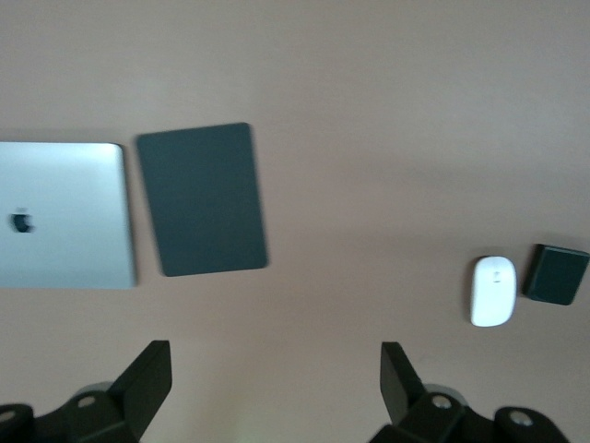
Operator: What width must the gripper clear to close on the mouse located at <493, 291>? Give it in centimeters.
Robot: About 6.5cm.
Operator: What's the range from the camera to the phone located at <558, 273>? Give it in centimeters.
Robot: About 52.6cm.
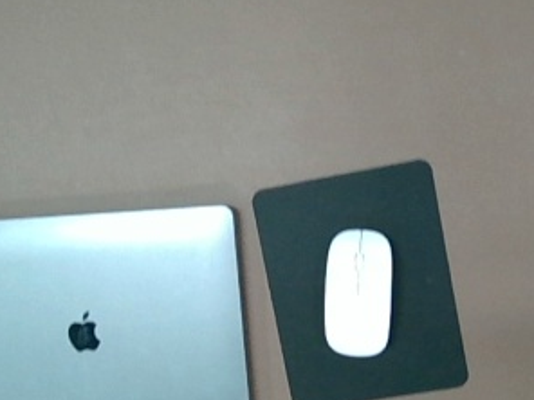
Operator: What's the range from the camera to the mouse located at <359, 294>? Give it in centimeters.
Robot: About 61.3cm.
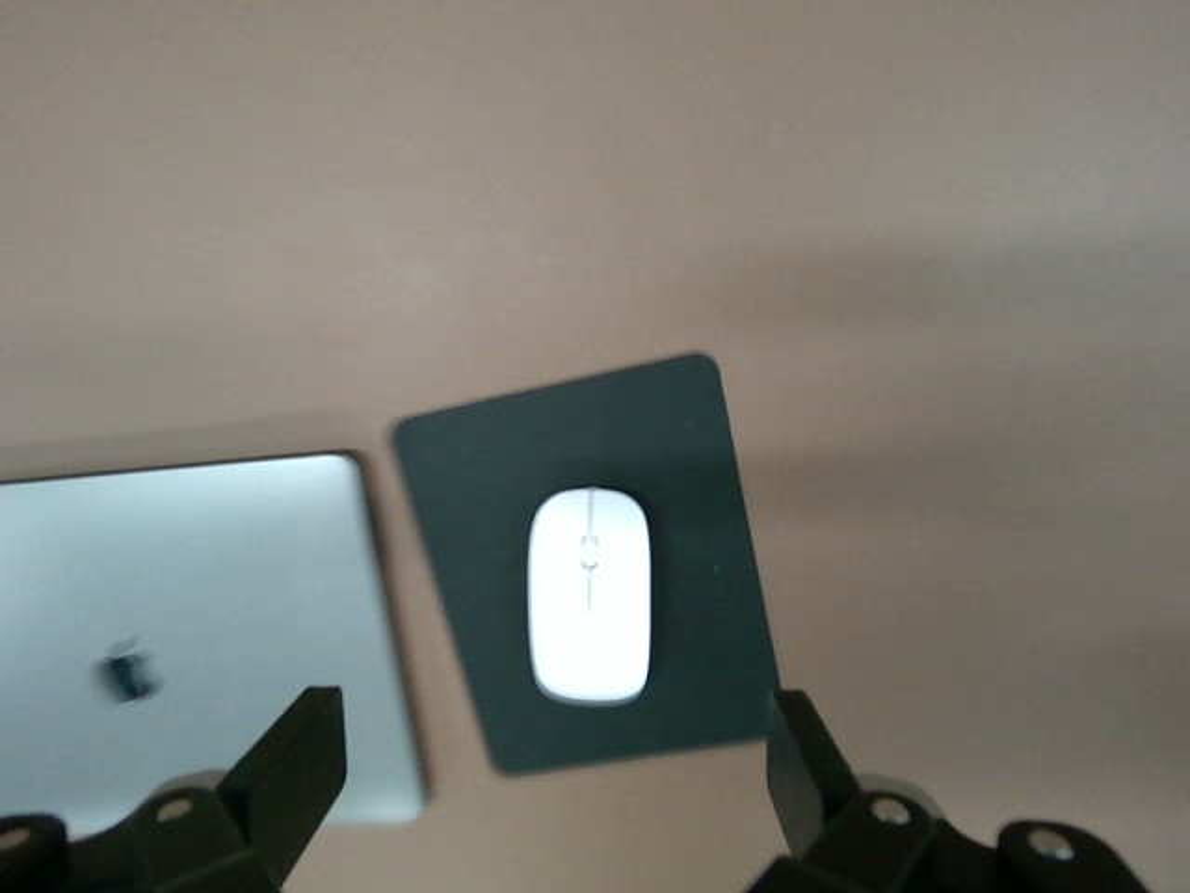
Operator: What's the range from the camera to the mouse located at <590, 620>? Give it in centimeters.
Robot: About 34.6cm.
